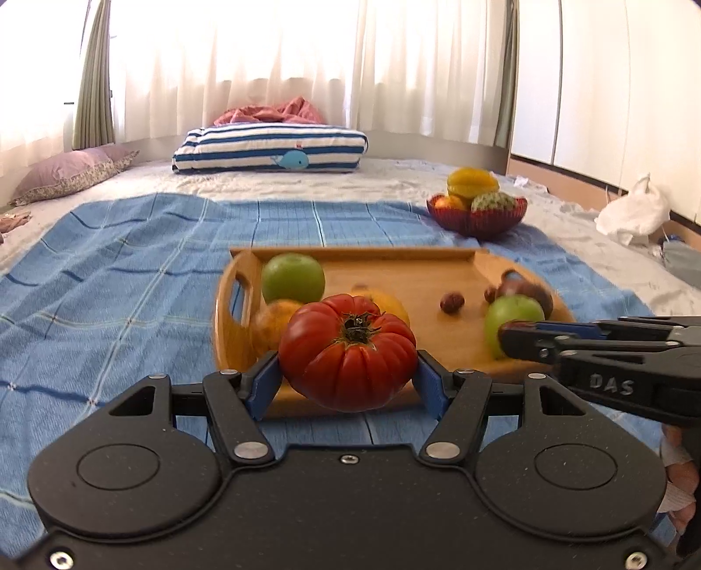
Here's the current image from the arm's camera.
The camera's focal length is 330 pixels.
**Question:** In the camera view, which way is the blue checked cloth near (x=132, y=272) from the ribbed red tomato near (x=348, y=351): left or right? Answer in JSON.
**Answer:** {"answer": "left"}

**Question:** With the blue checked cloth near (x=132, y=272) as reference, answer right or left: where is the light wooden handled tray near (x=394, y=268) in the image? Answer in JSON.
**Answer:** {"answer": "right"}

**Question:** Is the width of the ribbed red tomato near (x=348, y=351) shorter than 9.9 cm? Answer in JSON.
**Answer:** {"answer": true}

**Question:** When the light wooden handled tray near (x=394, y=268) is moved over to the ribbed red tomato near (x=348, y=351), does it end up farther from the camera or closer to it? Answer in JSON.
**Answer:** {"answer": "closer"}

